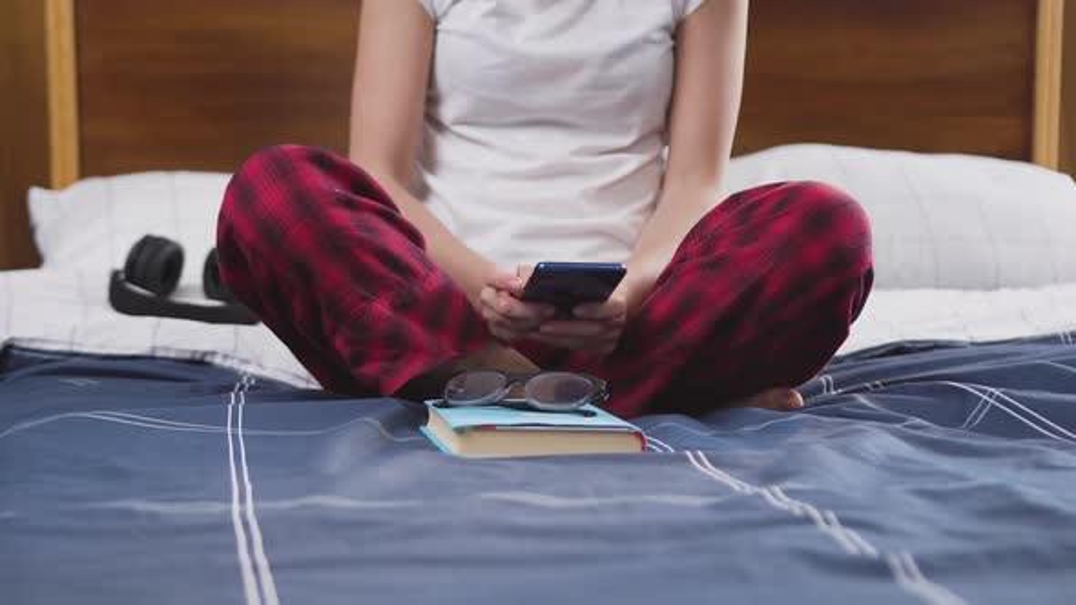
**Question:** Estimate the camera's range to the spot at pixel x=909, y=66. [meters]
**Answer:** 3.090 m

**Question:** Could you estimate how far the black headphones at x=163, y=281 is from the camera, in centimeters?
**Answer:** 227.1 cm

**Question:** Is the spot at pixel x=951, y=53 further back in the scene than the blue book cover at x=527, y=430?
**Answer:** Yes

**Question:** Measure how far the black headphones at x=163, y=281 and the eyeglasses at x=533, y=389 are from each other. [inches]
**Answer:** 32.2 in

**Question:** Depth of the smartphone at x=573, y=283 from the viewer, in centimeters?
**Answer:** 164.4 cm

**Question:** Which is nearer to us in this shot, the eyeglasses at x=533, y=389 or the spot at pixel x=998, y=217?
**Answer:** The eyeglasses at x=533, y=389

